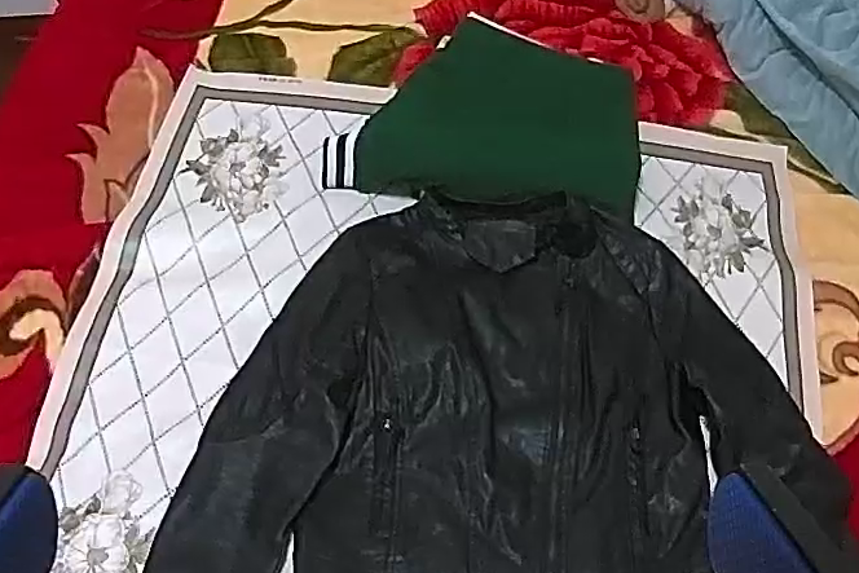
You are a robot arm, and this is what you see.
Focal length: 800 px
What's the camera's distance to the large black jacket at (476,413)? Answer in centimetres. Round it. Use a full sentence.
Seen from the camera, the large black jacket at (476,413) lies at a depth of 66 cm.

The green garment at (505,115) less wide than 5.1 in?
Nope.

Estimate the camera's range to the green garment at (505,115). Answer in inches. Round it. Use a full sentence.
The green garment at (505,115) lies at roughly 33 in from the camera.

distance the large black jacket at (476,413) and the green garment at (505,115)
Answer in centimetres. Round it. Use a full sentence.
The actual distance between the large black jacket at (476,413) and the green garment at (505,115) is close to 34 cm.

